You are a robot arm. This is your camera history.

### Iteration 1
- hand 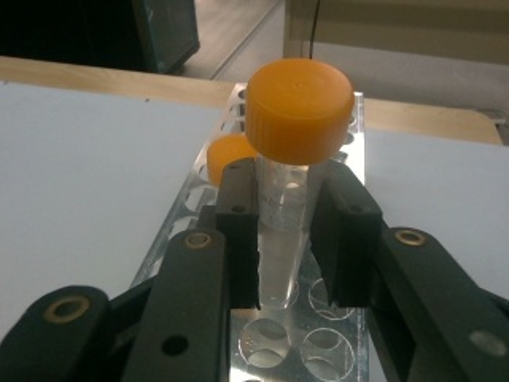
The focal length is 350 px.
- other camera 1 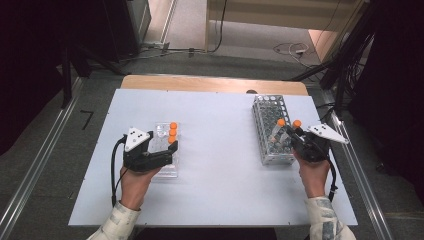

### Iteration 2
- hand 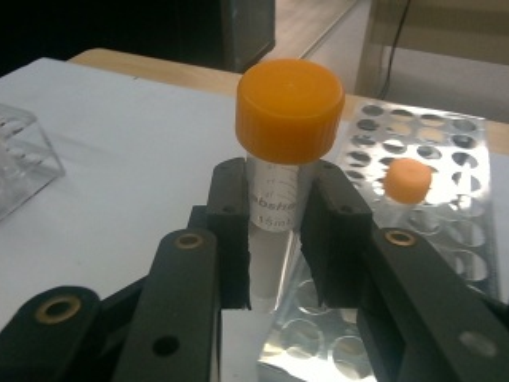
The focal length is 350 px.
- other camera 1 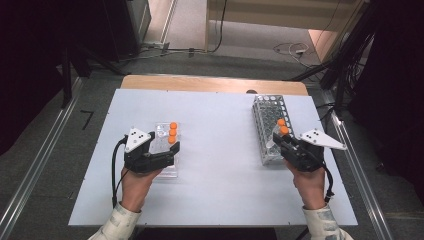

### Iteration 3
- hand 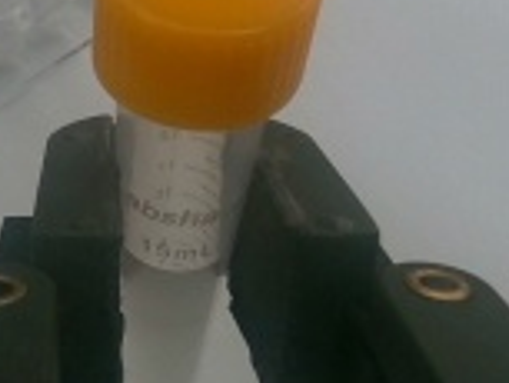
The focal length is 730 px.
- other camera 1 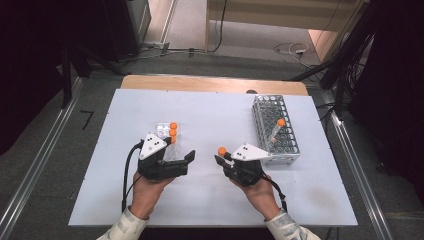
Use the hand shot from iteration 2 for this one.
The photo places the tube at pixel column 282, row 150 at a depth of 6.6 centimetres.
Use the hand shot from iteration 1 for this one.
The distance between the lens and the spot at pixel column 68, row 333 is 5.3 centimetres.
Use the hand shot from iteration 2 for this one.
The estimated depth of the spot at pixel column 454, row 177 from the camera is 23.4 centimetres.
